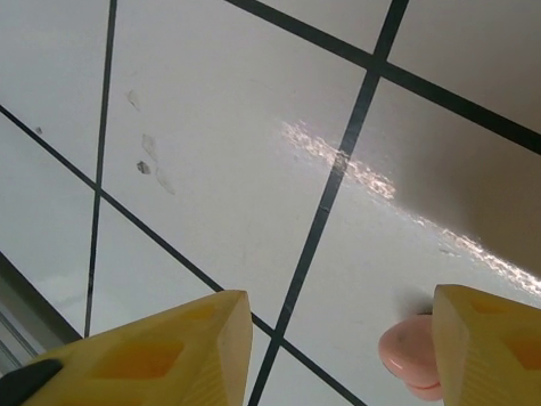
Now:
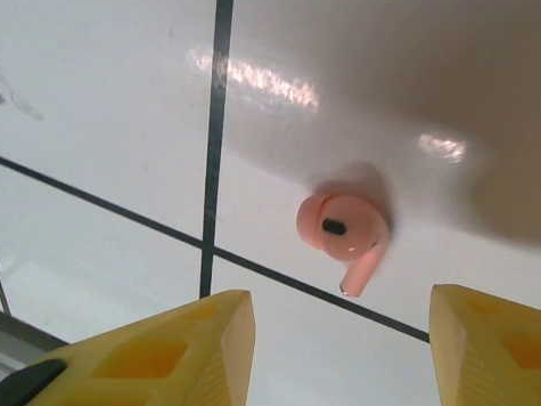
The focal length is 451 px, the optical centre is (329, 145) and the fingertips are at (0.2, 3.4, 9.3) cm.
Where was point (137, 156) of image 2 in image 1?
[240, 245]
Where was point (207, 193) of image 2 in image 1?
[290, 291]
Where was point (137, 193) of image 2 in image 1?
[231, 274]
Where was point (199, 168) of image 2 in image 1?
[289, 268]
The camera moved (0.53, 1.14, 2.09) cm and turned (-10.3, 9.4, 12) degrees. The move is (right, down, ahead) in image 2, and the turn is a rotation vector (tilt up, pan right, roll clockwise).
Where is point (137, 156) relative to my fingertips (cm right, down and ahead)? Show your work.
Same point in image 1: (240, 245)
Lens distortion: small
With the camera's turn undone = (240, 245) rotated by (10.3, -9.4, -12) degrees = (179, 189)
Shift in x = 179 - 137 = 42 px
Pixels from centre = 179 - 329 = -150 px
Depth = (focal length · move right - pixels from centre · move ahead) / shift = (451 · 0.53 - (-150) · 2.09) / 42 = (239.03 - (-313.5)) / 42 = 552.53 / 42 = 13.2 cm
Right of the camera = (x - centre x) · depth / focal length = (137 - 329) · 13.2 / 451 = -5.6 cm
Down from the camera = (y - centre y) · depth / focal length = (156 - 145) · 13.2 / 451 = 0.3 cm
Offset = (right, down, depth) - fingertips = (-5.6, 0.3, 13.2) - (0.2, 3.4, 9.3) = (-5.8, -3.1, 3.9) cm
Would the fingertips close on that exact spot? no
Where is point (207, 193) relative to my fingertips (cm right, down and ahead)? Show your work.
Same point in image 1: (290, 291)
Lens distortion: small
With the camera's turn undone = (290, 291) rotated by (10.3, -9.4, -12) degrees = (240, 220)
Shift in x = 240 - 207 = 33 px
Pixels from centre = 240 - 329 = -89 px
Depth = (focal length · move right - pixels from centre · move ahead) / shift = (451 · 0.53 - (-89) · 2.09) / 33 = (239.03 - (-186.01)) / 33 = 425.04 / 33 = 12.9 cm
Right of the camera = (x - centre x) · depth / focal length = (207 - 329) · 12.9 / 451 = -3.5 cm
Down from the camera = (y - centre y) · depth / focal length = (193 - 145) · 12.9 / 451 = 1.4 cm
Offset = (right, down, depth) - fingertips = (-3.5, 1.4, 12.9) - (0.2, 3.4, 9.3) = (-3.7, -2.0, 3.6) cm
Would the fingertips close on that exact spot? no
